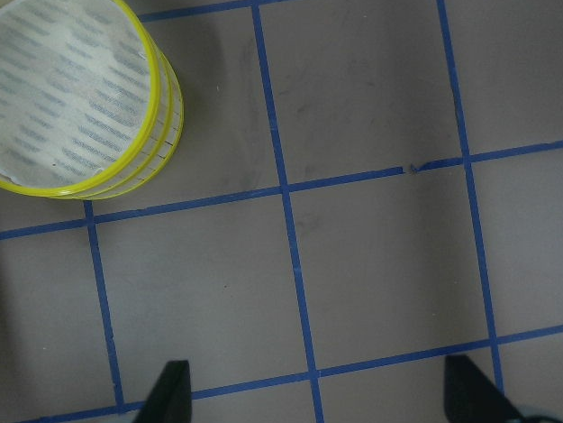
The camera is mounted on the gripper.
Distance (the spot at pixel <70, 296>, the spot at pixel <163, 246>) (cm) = 12.9
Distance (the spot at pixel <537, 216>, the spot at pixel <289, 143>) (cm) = 33.6
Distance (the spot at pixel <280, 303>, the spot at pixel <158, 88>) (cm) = 29.1
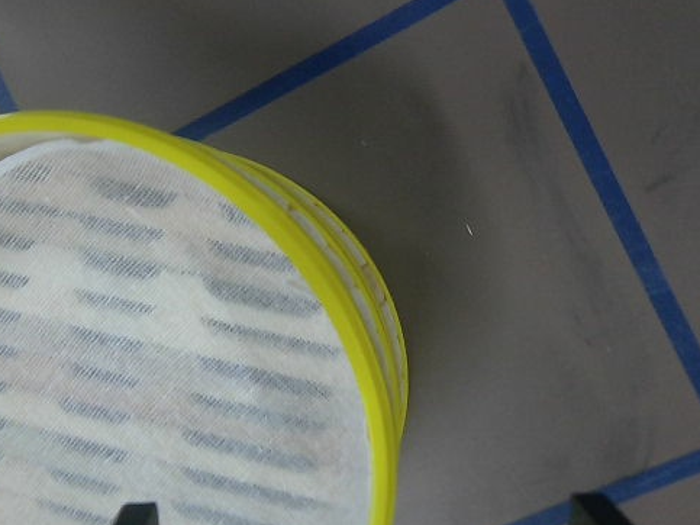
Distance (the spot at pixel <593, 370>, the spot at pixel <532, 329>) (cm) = 3.2
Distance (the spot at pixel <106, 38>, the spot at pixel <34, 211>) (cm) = 12.3
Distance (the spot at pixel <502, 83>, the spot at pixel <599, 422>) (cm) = 15.9
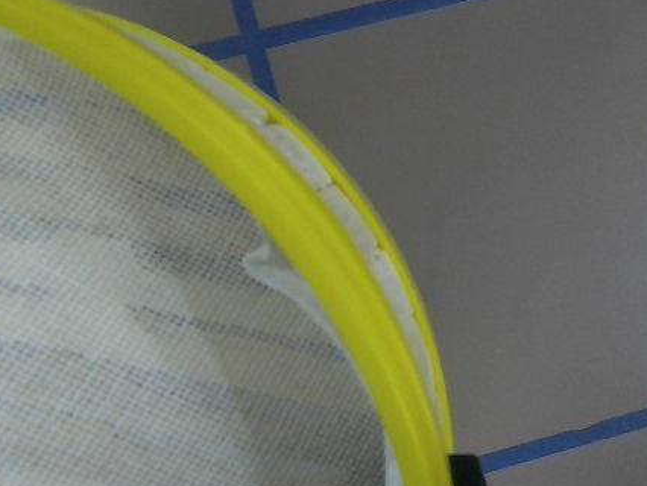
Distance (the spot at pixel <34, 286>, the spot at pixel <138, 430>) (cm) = 4.1
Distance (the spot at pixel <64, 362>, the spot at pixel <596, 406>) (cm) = 28.3
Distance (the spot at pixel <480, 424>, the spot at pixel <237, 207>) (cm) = 24.9
